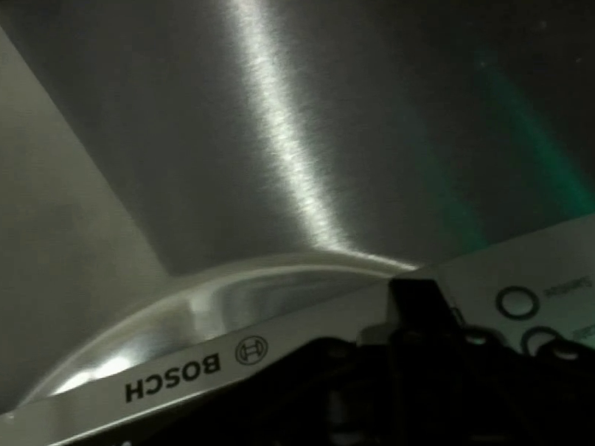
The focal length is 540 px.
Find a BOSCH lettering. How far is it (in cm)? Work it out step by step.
Location: (147, 387)
Edges: (125, 393), (219, 361)
Apparent size = sqrt((219 - 125)^2 + (393 - 361)^2) = 99 px
Actual size ≈ 3.4 cm
Distance = focal length * actual size / apparent size = 540 * 3.4 / 99 = 18.5 cm
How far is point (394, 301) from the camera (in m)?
0.153
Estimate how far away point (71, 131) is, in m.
0.366
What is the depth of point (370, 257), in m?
0.222
